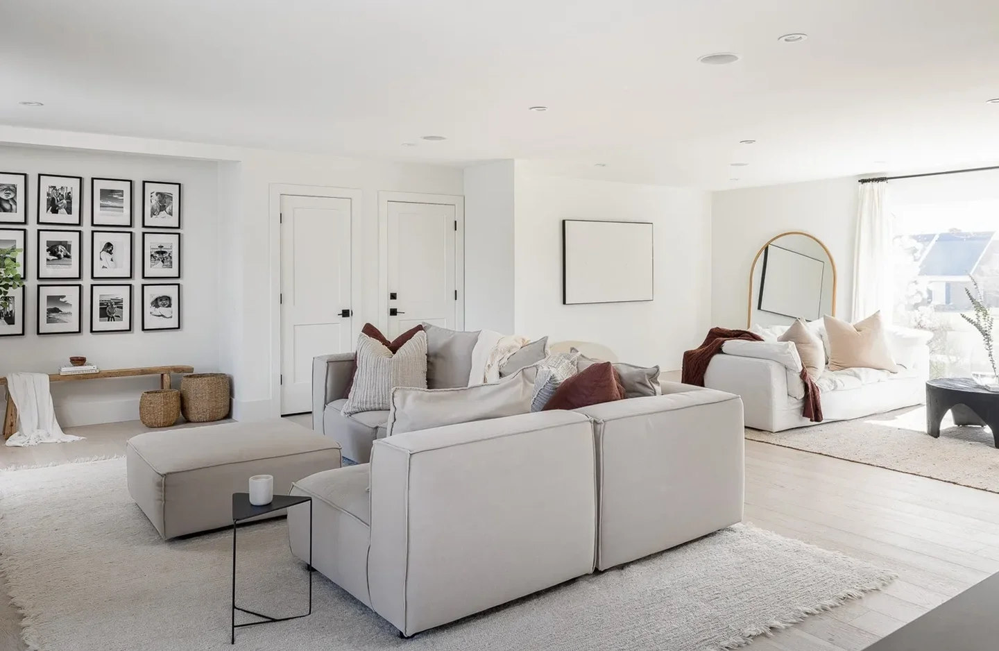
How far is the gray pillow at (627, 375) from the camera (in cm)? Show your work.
Edges: (578, 371), (659, 382)
Physical size ≈ 37.8 cm
Size in pixels = √((659 − 578)² + (382 − 371)²) = 82 px
Focal length ≈ 740 px
Depth = focal length × physical size ÷ size in pixels = 740 × 37.8 ÷ 82 = 341.1 cm
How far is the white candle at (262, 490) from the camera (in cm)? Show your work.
Edges: (260, 474), (260, 506)
Physical size ≈ 10.9 cm
Size in pixels = 506 − 474 = 32 px
Depth = focal length × physical size ÷ size in pixels = 740 × 10.9 ÷ 32 = 252.1 cm
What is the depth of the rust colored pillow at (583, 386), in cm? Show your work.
Edges: (543, 408), (623, 391)
Physical size ≈ 34.8 cm
Size in pixels = √((623 − 543)² + (408 − 391)²) = 82 px
Depth = focal length × physical size ÷ size in pixels = 740 × 34.8 ÷ 82 = 314.0 cm
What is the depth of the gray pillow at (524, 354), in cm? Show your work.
Edges: (500, 370), (547, 347)
Physical size ≈ 28.1 cm
Size in pixels = √((547 − 500)² + (370 − 347)²) = 52 px
Depth = focal length × physical size ÷ size in pixels = 740 × 28.1 ÷ 52 = 399.9 cm
